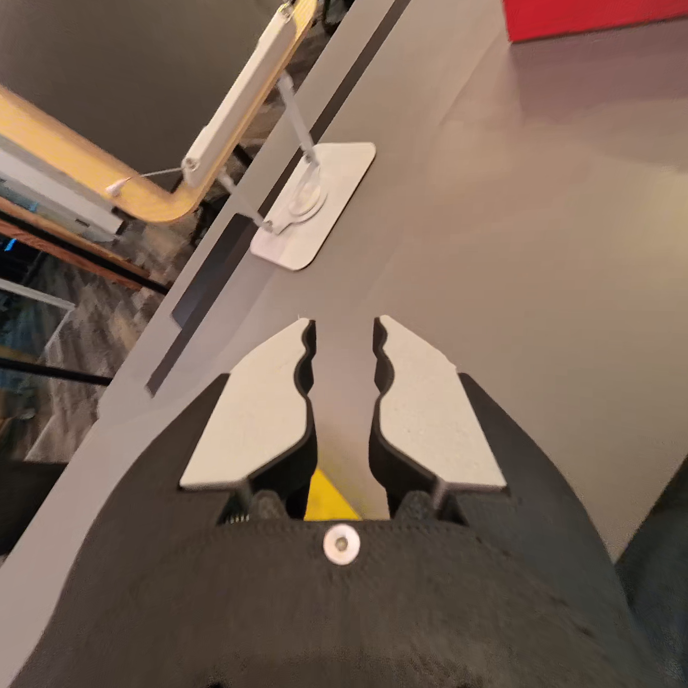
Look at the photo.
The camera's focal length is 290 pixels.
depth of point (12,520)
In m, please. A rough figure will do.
0.83 m
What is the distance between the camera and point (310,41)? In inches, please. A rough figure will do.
93 in
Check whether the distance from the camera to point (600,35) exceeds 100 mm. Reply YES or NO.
YES
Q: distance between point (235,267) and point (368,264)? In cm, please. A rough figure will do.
28 cm
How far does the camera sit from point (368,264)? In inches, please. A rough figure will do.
15 in
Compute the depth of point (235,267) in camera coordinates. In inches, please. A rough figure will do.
21 in
